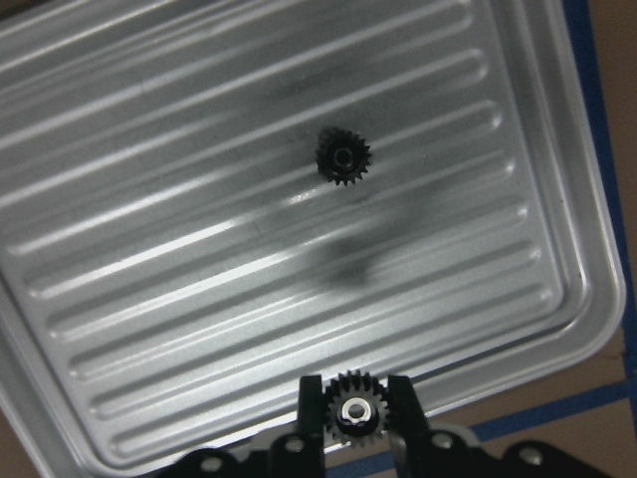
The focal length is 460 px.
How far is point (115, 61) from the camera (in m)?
0.17
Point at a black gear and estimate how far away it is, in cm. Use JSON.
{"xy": [343, 154], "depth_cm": 17.4}
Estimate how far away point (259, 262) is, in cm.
18.9
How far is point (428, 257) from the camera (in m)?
0.19
